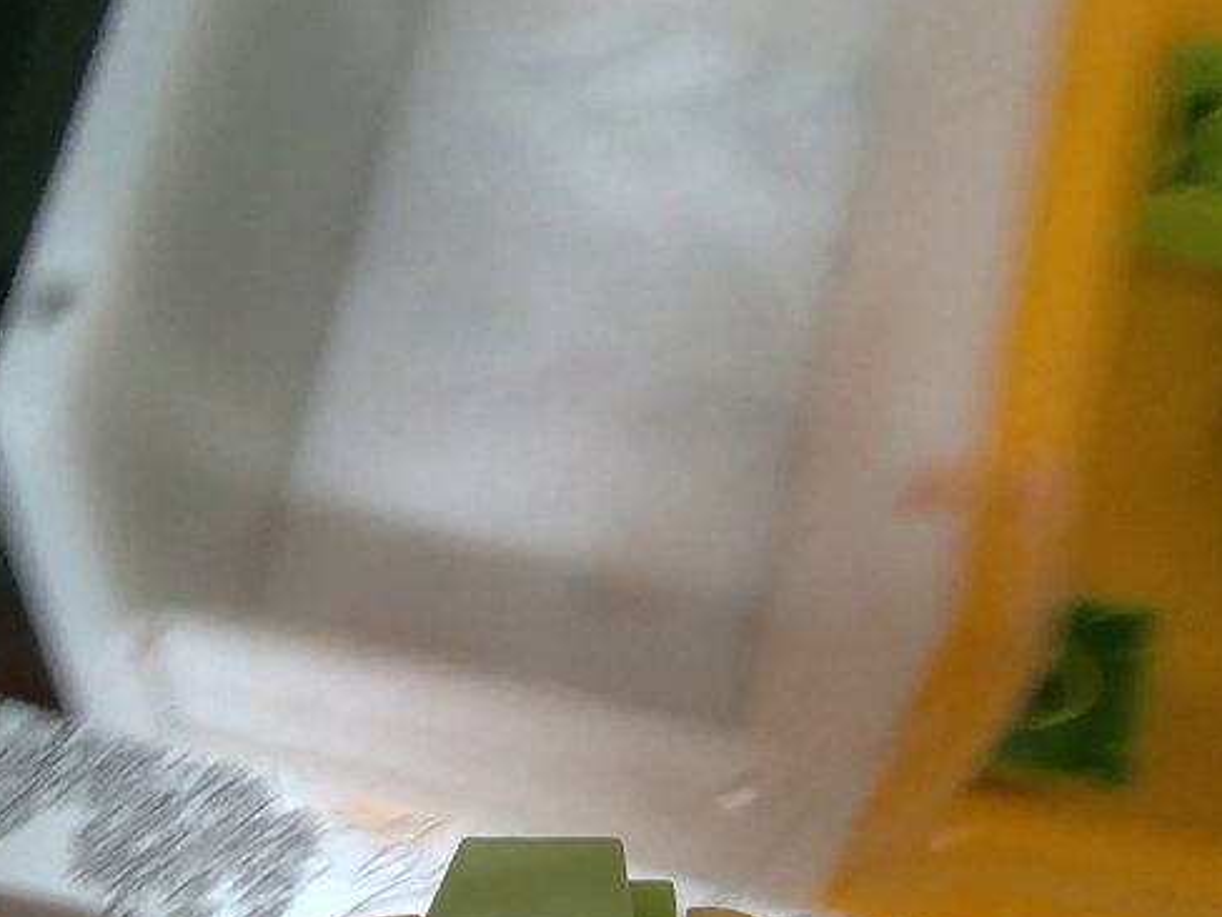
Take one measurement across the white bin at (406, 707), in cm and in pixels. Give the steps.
Physical span: about 11.9 cm
Edges: (26, 267), (972, 452)
Apparent span = sqrt((972 - 26)^2 + (452 - 267)^2) = 964 px
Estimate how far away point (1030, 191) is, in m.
0.116
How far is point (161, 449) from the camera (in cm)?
15.6
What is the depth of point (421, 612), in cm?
19.2
